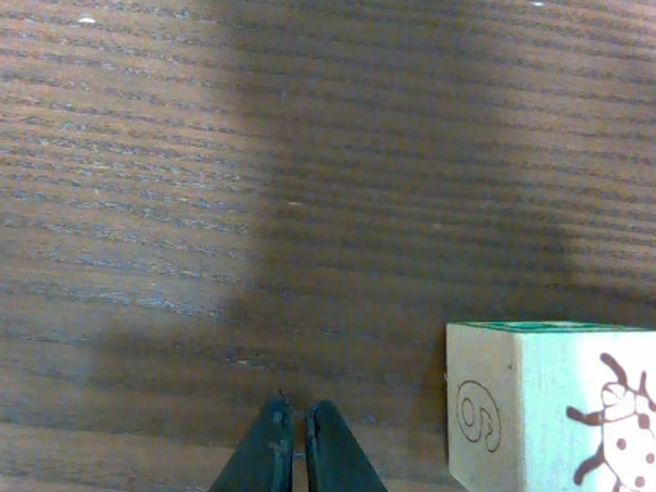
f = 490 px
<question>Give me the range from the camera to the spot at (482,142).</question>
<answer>Approximately 11.0 cm.</answer>
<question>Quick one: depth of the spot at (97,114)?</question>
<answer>Approximately 9.7 cm.</answer>
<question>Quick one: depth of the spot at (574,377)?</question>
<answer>Approximately 7.7 cm.</answer>
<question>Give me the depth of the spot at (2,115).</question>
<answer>Approximately 9.4 cm.</answer>
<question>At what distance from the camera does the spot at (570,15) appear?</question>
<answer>Approximately 11.7 cm.</answer>
